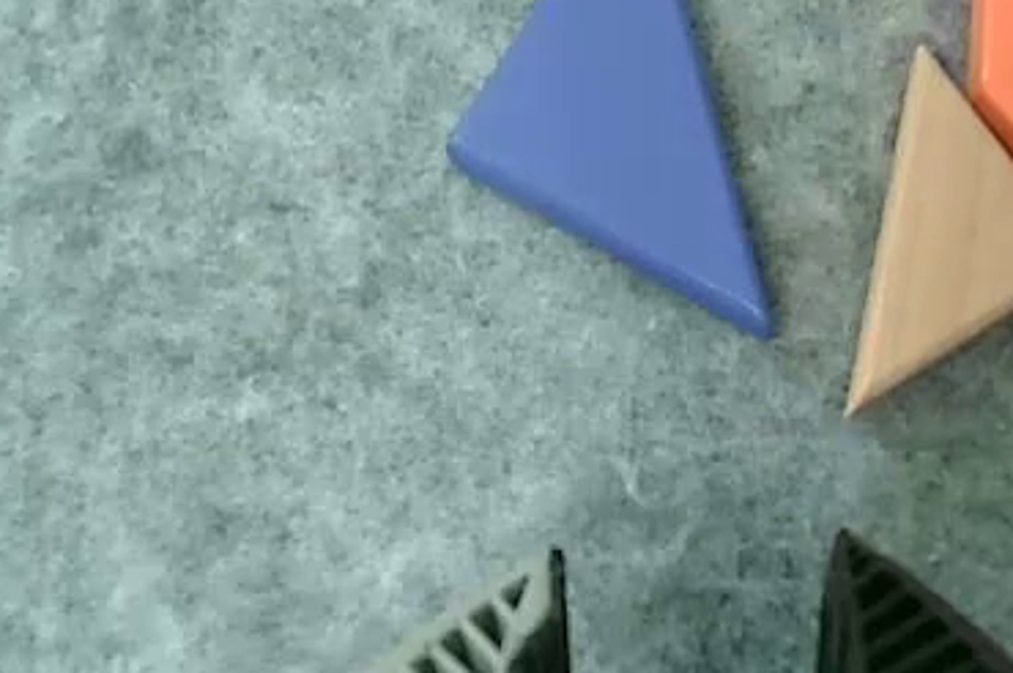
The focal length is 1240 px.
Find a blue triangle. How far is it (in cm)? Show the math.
Position in the image: (614, 102)
Edges: (455, 166), (714, 94)
Span in the image = sqrt((714 - 455)^2 + (166 - 94)^2) = 269 px
True span: about 3.3 cm
Distance = focal length * true span / span in the image = 1240 * 3.3 / 269 = 15.2 cm
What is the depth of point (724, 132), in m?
0.161
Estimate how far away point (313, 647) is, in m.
0.149
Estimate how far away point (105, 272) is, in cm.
15.7
